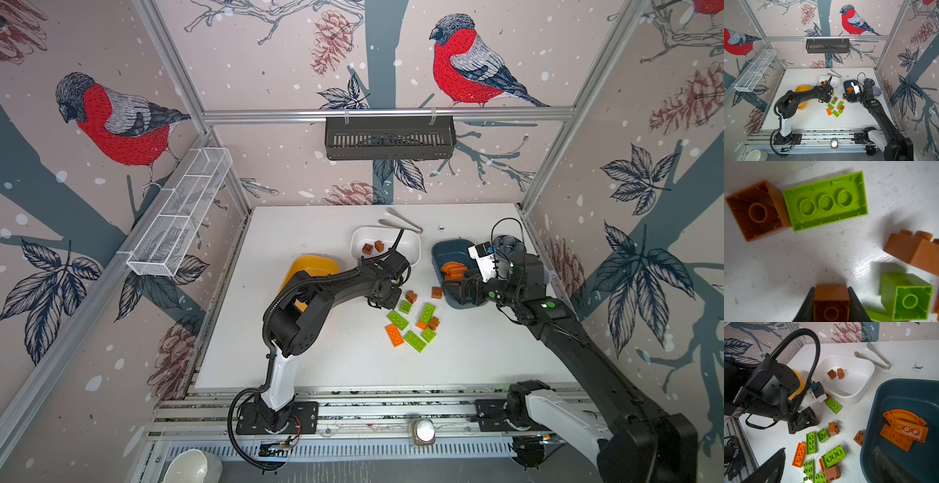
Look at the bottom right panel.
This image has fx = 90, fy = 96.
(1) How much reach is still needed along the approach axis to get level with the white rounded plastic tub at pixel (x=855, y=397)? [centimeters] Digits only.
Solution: 19.2
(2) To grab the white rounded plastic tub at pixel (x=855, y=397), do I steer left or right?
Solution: right
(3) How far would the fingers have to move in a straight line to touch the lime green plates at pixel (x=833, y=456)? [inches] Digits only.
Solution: 7.1
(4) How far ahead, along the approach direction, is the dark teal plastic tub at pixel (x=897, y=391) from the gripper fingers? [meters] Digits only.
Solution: 0.184
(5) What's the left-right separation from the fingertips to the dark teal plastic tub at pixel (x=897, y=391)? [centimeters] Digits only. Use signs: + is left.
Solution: -19.9
